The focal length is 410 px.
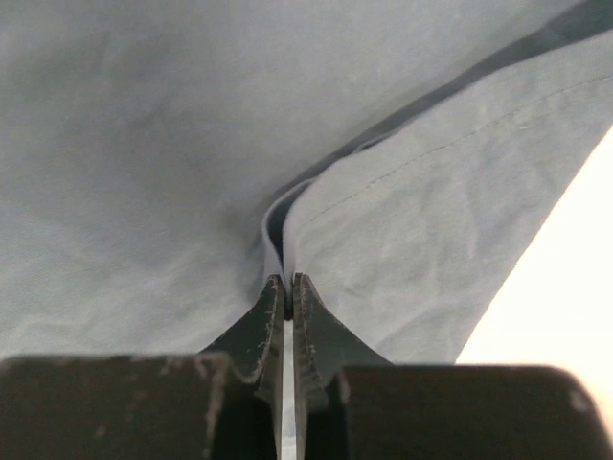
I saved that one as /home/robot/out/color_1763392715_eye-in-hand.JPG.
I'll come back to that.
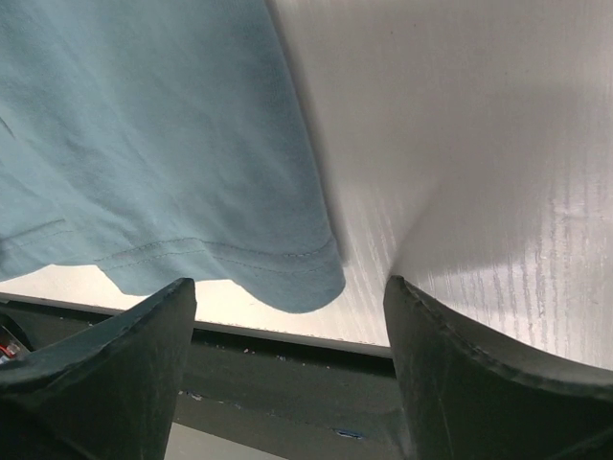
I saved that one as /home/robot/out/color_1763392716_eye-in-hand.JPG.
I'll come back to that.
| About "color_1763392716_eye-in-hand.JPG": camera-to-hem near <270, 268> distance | 15.7 centimetres |
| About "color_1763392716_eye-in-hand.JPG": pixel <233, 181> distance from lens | 14.0 centimetres |
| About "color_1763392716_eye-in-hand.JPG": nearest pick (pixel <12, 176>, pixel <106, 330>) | pixel <106, 330> |
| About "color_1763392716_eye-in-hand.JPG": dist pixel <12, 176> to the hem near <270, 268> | 13.9 centimetres |
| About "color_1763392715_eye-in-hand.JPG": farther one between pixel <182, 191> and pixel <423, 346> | pixel <423, 346> |
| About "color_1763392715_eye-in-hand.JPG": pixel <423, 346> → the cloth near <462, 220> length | 6.5 centimetres |
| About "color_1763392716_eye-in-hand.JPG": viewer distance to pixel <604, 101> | 9.2 centimetres |
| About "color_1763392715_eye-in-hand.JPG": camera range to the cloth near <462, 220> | 16.6 centimetres |
